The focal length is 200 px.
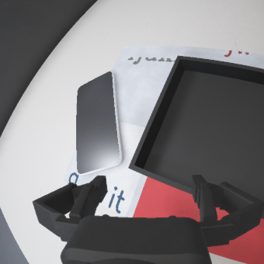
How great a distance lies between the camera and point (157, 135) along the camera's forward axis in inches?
8.99

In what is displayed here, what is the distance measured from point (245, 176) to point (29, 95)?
0.480 m

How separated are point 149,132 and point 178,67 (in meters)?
0.091

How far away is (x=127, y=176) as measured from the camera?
0.232 meters

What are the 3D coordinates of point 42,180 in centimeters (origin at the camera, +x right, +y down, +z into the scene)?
(-15.7, 8.2, 30.8)

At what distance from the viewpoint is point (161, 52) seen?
278 mm

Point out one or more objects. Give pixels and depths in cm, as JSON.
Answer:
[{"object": "tray", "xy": [248, 137], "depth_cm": 17.6}, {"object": "phone", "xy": [98, 127], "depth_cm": 27.1}]

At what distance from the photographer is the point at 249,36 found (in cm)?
21.8

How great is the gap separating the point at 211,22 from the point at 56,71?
1.102 ft

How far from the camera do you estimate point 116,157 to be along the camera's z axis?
24.0cm

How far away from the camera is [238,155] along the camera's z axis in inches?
6.91

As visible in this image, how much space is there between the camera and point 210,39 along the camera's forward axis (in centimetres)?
24.6

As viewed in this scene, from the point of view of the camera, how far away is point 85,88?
12.47 inches

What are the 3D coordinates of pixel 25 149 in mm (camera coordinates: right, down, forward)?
(-220, 35, 364)
